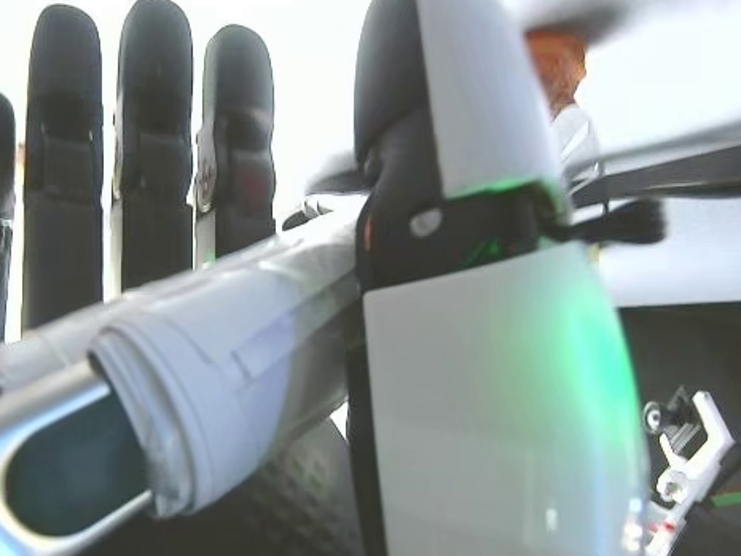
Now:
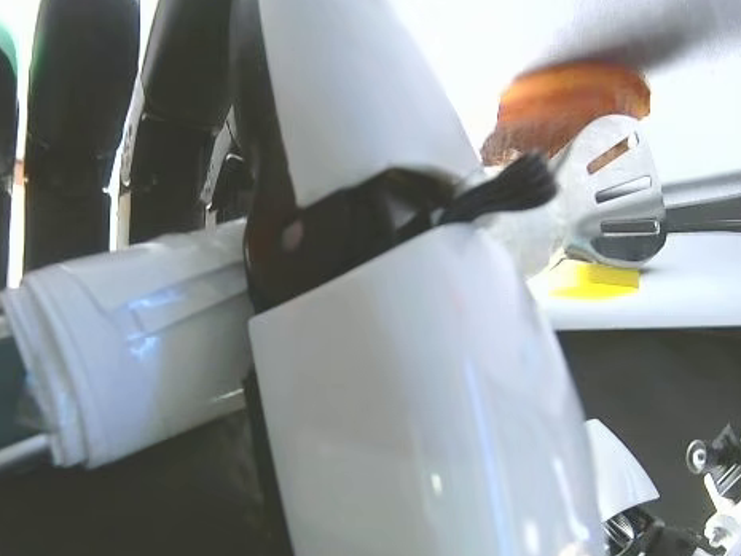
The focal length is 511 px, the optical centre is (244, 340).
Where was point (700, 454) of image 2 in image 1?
[654, 415]
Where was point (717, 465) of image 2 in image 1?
[670, 425]
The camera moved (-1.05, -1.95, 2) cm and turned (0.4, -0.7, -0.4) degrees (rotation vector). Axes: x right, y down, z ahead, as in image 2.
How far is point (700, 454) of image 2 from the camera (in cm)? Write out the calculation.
Match in image 1: (654, 415)
Lens distortion: too large to triangulate
Depth by eye ≈ 34.2 cm
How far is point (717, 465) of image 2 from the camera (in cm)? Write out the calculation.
Match in image 1: (670, 425)
Lens distortion: too large to triangulate
Depth by eye ≈ 33.2 cm
